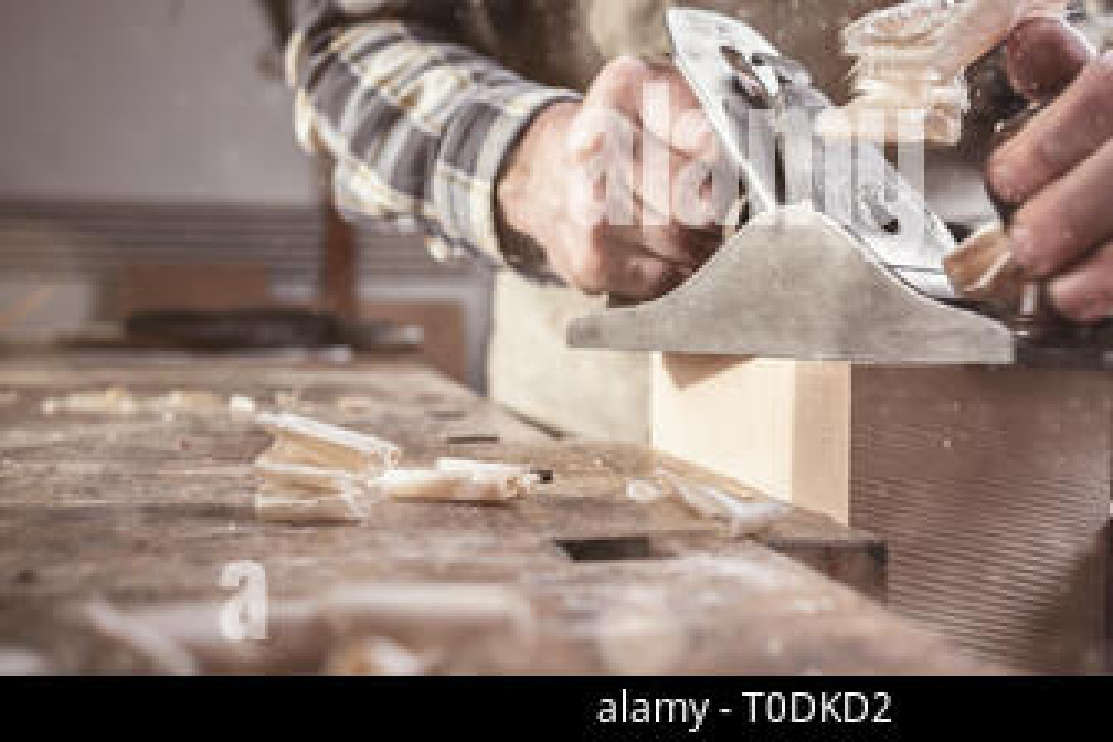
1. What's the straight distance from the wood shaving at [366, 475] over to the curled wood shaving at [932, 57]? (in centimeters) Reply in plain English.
The 3D distance between the wood shaving at [366, 475] and the curled wood shaving at [932, 57] comes to 26.3 cm.
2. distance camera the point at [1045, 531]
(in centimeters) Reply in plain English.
In camera coordinates, the point at [1045, 531] has a depth of 80.4 cm.
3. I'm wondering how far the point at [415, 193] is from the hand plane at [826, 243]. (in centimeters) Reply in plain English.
The straight-line distance between the hand plane at [826, 243] and the point at [415, 193] is 41.5 cm.
